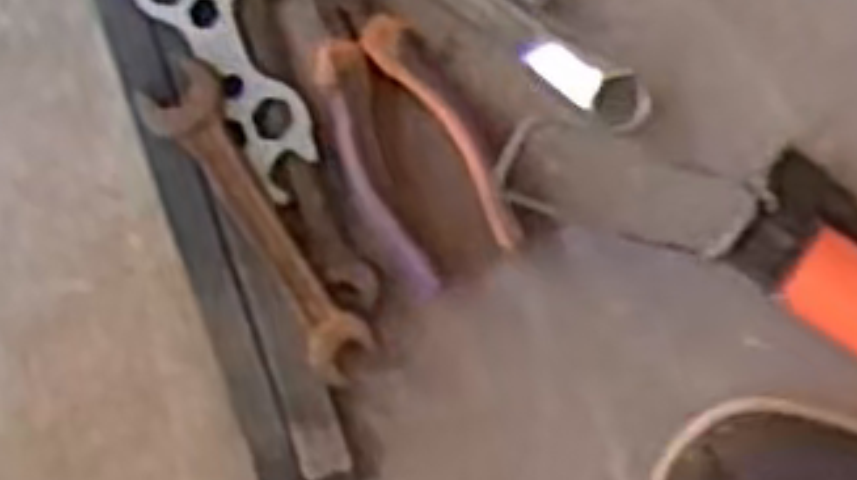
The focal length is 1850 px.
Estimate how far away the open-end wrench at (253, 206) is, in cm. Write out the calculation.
Edge pixels: (144, 96), (344, 386)
Actual span across the view ≈ 13.6 cm
Span in the image = √((344 - 144)² + (386 - 96)²) = 352 px
Distance = focal length · actual span / span in the image = 1850 · 13.6 / 352 = 71.5 cm
